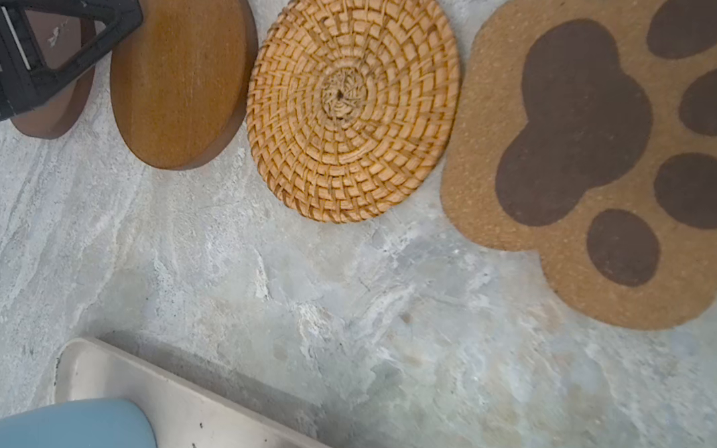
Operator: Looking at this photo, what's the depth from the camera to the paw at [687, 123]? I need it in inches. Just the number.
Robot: 6.4
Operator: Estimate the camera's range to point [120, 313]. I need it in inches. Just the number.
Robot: 11.1
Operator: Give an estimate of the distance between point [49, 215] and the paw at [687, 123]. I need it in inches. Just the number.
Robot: 14.6
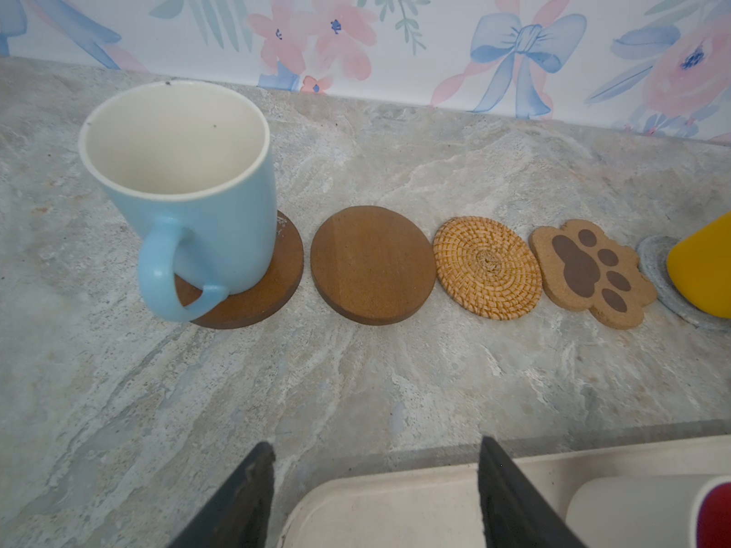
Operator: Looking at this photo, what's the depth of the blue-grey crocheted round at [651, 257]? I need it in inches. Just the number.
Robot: 12.7
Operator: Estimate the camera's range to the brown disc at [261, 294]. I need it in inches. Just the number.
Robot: 9.1
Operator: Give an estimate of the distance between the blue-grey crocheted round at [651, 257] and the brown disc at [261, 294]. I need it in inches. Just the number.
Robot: 15.5
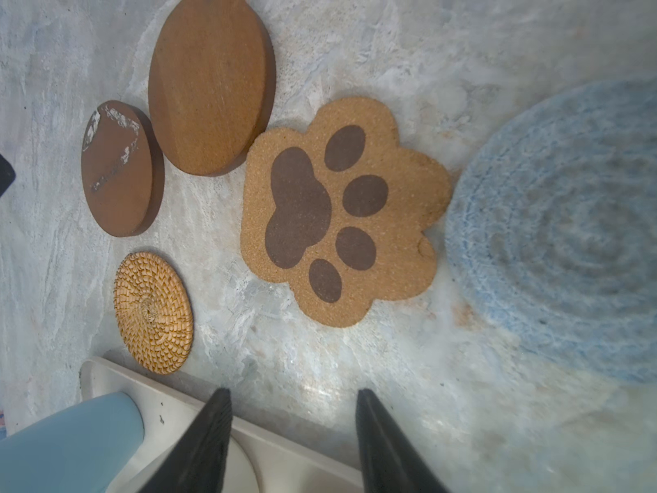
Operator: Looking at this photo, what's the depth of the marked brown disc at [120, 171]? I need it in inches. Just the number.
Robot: 8.6
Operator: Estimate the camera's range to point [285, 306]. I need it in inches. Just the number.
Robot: 7.2
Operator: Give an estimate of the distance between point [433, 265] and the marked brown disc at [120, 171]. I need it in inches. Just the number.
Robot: 9.9
